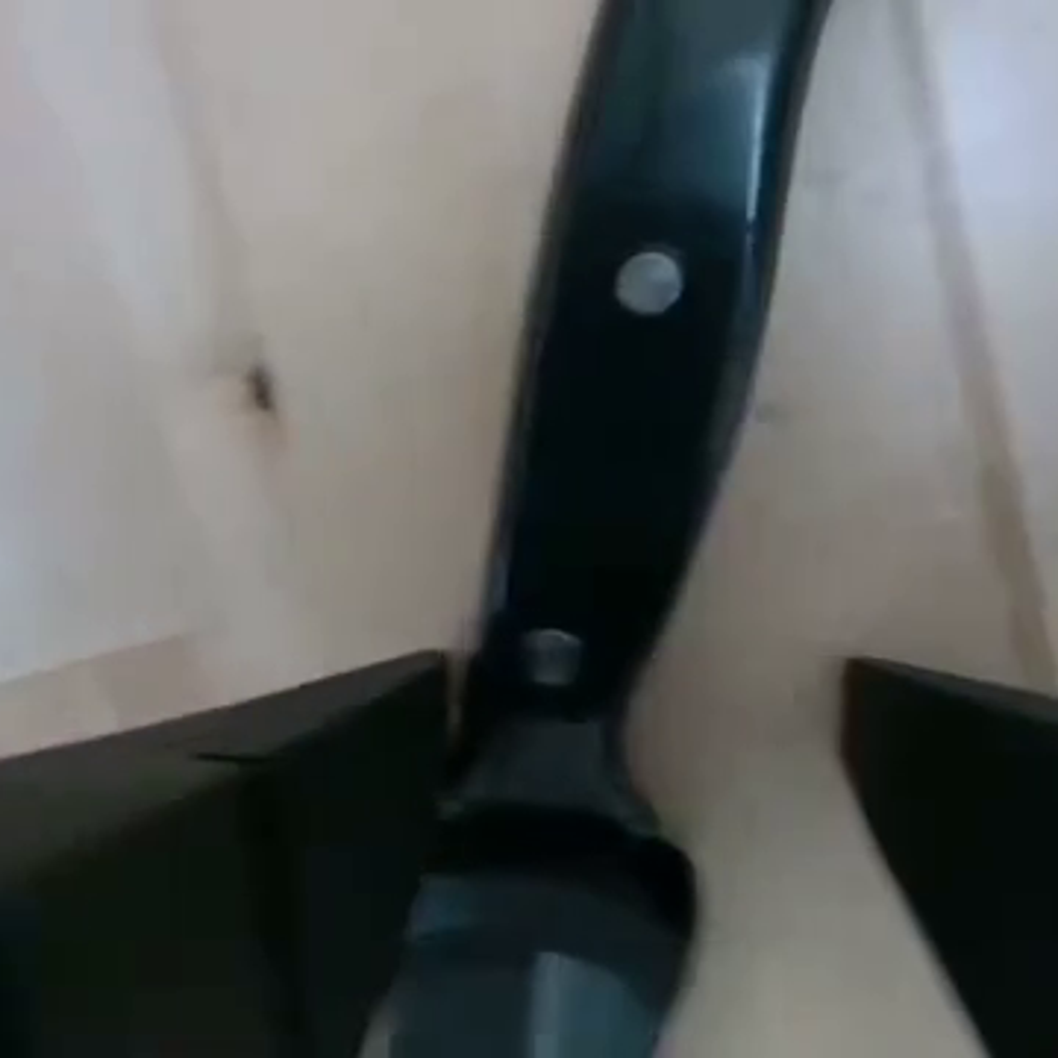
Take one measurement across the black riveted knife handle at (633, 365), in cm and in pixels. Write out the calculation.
Actual span ≈ 2.0 cm
Opposite edges: (526, 345), (748, 387)
Span in pixels = √((748 - 526)² + (387 - 345)²) = 226 px
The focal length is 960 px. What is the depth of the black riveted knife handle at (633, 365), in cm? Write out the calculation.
Distance = focal length · actual span / span in pixels = 960 · 2.0 / 226 = 8.5 cm
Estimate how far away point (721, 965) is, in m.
0.105
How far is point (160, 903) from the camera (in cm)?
4.8
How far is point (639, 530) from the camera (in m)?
0.089
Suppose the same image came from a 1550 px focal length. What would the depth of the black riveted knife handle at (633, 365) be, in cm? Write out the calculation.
Distance = focal length · actual span / span in pixels = 1550 · 2.0 / 226 = 13.7 cm
